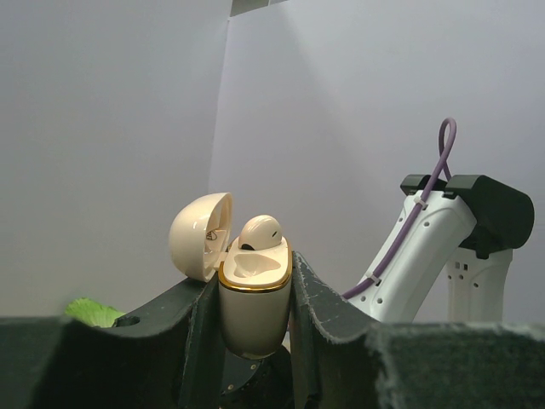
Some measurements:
(1) What is the distance between the camera and the spot at pixel [313, 126] (millimetres)?
Solution: 896 millimetres
(2) What is the distance between the camera and the spot at pixel [318, 320] (millimetres)?
Solution: 76 millimetres
(3) What is the distance between the camera and the spot at pixel [80, 191] (millimetres)?
Solution: 719 millimetres
(4) What is the distance between the camera and the spot at pixel [159, 174] (millimetres)?
Solution: 896 millimetres
(5) What is the distance between the camera and the spot at pixel [28, 65] (millimetres)?
Solution: 609 millimetres
